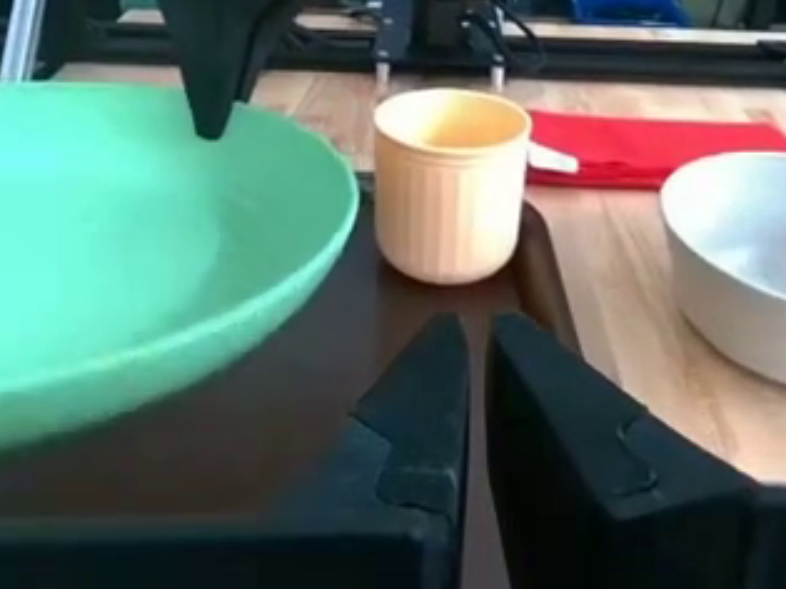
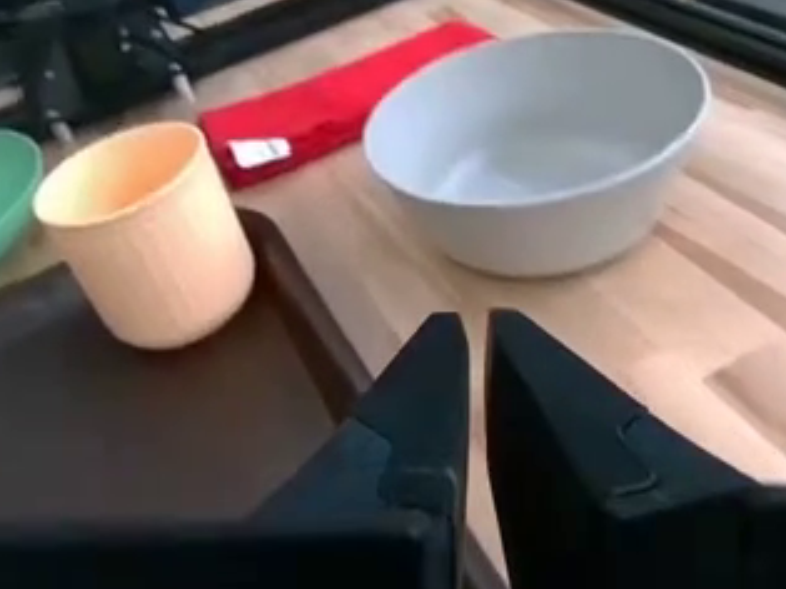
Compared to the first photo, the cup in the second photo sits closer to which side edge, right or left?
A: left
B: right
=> A: left
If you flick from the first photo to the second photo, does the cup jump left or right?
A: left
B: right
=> A: left
